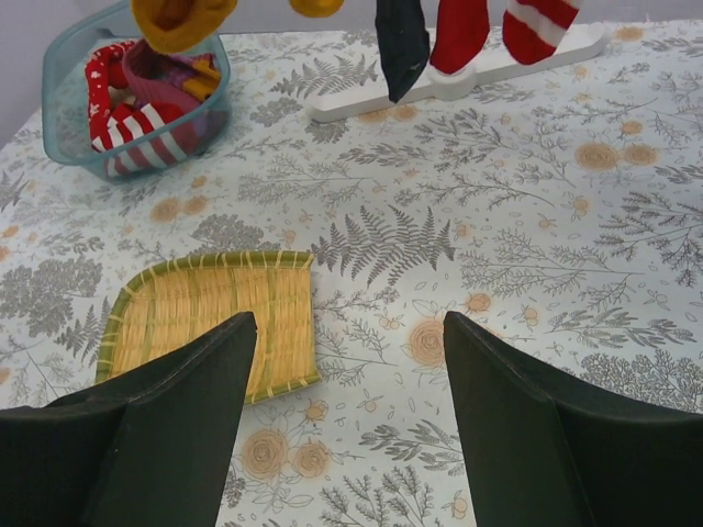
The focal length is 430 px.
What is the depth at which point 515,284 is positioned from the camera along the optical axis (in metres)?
0.390

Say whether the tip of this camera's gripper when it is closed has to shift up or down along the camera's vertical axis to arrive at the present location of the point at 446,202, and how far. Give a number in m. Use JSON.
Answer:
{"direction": "up", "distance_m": 0.088}

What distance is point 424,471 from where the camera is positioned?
32.9 cm

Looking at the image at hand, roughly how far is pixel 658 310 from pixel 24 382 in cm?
60.8

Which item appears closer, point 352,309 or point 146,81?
point 352,309

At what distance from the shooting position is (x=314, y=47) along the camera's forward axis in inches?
25.47

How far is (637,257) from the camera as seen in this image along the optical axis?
1.245ft

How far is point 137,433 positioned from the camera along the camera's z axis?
2.76 inches

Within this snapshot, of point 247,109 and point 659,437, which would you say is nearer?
point 659,437

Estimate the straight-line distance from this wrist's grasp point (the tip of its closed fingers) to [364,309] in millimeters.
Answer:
261

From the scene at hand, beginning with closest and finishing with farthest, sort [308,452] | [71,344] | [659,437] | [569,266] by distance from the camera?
[659,437] → [308,452] → [569,266] → [71,344]

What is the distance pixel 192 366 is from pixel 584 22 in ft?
2.194

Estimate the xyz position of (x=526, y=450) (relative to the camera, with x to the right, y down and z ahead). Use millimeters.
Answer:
(33, 34, 80)

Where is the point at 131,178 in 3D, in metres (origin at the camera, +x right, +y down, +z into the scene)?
(-0.293, -0.120, 0.569)

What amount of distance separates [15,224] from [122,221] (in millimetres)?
173

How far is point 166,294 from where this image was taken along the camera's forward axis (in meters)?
0.441

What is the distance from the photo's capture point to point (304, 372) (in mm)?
358

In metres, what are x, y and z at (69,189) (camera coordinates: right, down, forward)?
(-0.393, -0.110, 0.595)

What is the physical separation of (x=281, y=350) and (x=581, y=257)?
11.15 inches

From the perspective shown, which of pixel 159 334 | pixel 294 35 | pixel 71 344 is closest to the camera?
pixel 159 334

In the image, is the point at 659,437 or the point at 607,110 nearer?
the point at 659,437

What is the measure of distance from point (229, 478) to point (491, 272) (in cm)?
29.1

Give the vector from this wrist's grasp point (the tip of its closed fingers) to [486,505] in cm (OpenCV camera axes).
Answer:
(3.4, 3.9, -4.5)

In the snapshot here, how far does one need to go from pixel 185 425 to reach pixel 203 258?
0.366 meters

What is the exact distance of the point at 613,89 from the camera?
48.5 cm

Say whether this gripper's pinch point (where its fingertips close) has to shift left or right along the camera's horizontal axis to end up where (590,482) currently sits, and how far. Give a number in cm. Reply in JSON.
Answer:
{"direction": "right", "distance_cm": 3.5}

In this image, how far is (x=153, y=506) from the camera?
0.077 m
